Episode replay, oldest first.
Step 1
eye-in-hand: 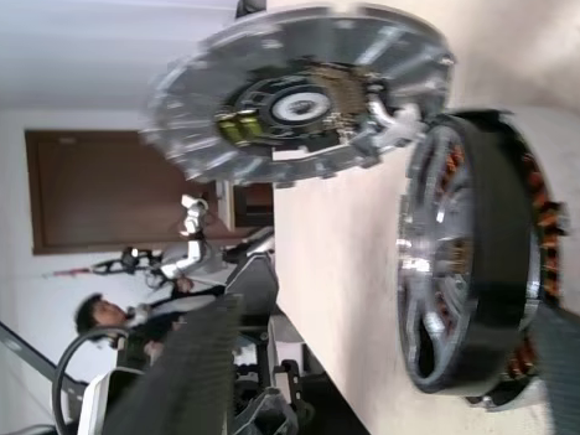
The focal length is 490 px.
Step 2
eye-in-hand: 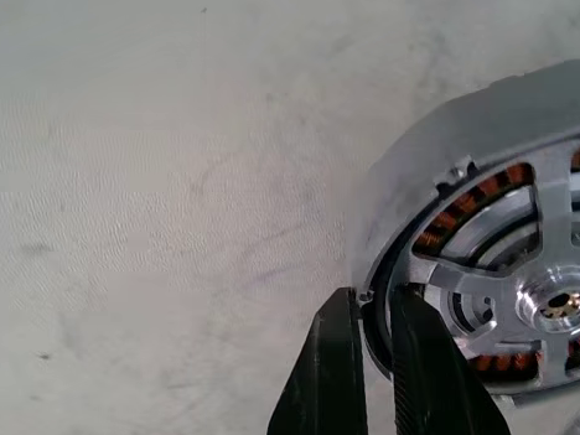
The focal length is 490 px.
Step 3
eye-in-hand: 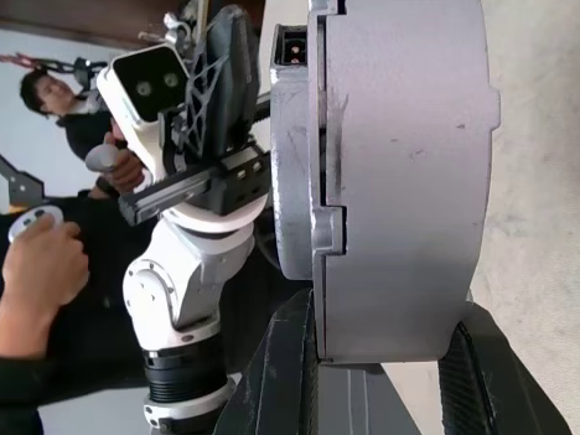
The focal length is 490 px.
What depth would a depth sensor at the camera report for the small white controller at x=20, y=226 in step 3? 589 millimeters
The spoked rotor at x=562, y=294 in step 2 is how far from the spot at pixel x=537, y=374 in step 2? 27 millimeters
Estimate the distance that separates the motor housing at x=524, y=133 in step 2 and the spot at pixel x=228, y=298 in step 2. 106 millimeters
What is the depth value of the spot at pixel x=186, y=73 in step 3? 287 millimeters
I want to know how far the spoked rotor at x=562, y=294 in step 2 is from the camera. 98 millimeters
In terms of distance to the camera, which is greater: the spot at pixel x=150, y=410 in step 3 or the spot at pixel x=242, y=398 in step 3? The spot at pixel x=150, y=410 in step 3
